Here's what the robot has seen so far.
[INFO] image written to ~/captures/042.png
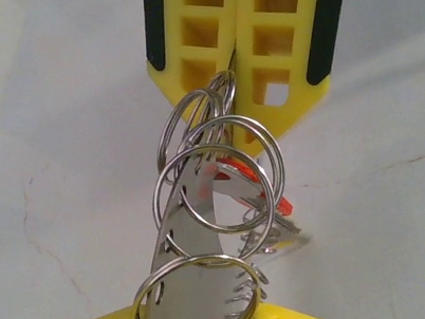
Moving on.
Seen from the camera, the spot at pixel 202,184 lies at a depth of 4.1 inches.
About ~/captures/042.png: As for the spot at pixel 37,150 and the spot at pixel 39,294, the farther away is the spot at pixel 37,150.
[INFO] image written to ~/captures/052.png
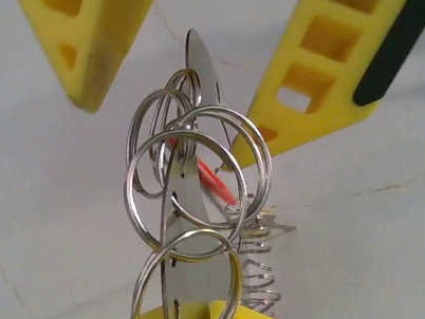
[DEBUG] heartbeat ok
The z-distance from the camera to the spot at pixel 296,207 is 11.5 inches.
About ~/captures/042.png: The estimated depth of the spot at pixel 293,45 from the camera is 4.2 inches.
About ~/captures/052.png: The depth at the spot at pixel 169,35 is 15.6 inches.
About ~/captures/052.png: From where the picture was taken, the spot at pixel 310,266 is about 10.8 inches away.
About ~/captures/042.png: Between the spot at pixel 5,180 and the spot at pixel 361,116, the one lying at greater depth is the spot at pixel 5,180.
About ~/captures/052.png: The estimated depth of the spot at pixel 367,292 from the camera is 10.2 inches.
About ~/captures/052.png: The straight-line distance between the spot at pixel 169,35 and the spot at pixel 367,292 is 11.0 inches.
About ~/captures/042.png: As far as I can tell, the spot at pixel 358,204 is 11.4 inches from the camera.
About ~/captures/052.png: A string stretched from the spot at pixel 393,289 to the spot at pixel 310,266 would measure 2.0 inches.
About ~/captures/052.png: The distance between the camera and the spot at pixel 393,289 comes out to 10.0 inches.
